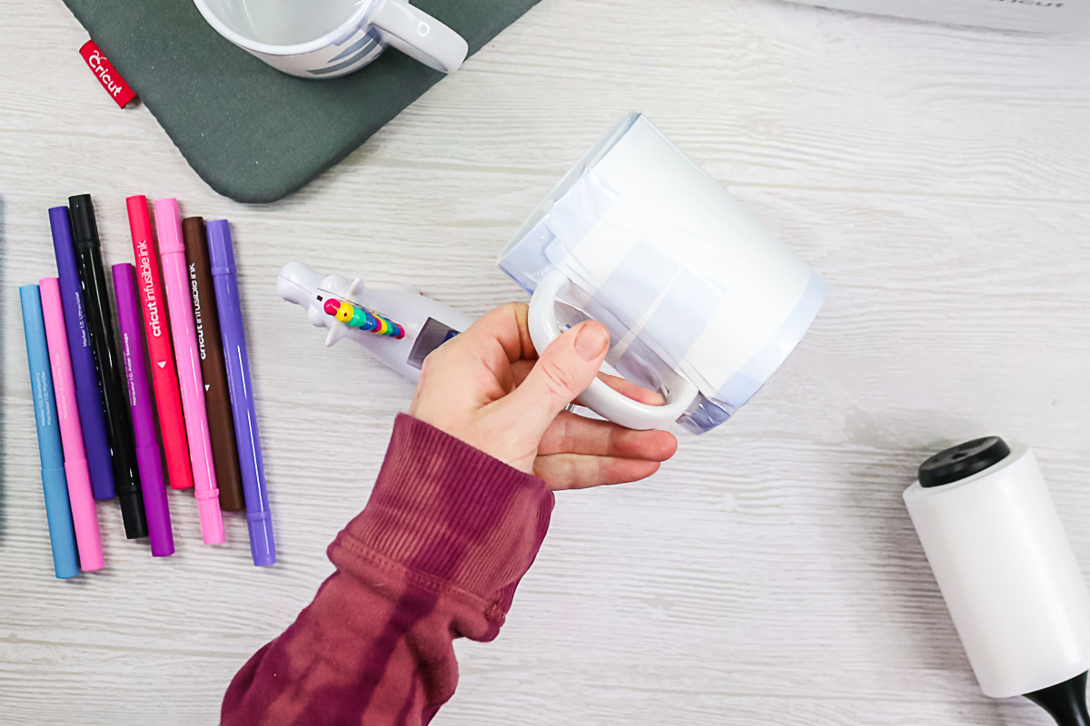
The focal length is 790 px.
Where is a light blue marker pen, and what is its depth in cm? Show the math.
Position in the image: (49, 436)
Edge pixels: (27, 285), (66, 577)
Size in pixels = √((66 − 27)² + (577 − 285)²) = 295 px
Real size ≈ 12.0 cm
Distance from the camera = focal length × real size ÷ size in pixels = 790 × 12.0 ÷ 295 = 32.1 cm
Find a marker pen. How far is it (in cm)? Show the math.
Position in the image: (187, 366)
Edge pixels: (164, 200), (213, 542)
Size in pixels = √((213 − 164)² + (542 − 200)²) = 345 px
Real size ≈ 14.0 cm
Distance from the camera = focal length × real size ÷ size in pixels = 790 × 14.0 ÷ 345 = 32.1 cm
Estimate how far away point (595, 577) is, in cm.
32.9
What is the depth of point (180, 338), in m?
0.32
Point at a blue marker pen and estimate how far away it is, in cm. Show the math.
Position in the image: (242, 393)
Edge pixels: (216, 220), (265, 563)
Size in pixels = √((265 − 216)² + (563 − 220)²) = 346 px
Real size ≈ 14.1 cm
Distance from the camera = focal length × real size ÷ size in pixels = 790 × 14.1 ÷ 346 = 32.2 cm
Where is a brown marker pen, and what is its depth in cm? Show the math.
Position in the image: (213, 367)
Edge pixels: (191, 217), (232, 511)
Size in pixels = √((232 − 191)² + (511 − 217)²) = 297 px
Real size ≈ 12.0 cm
Distance from the camera = focal length × real size ÷ size in pixels = 790 × 12.0 ÷ 297 = 31.9 cm
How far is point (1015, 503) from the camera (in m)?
0.29
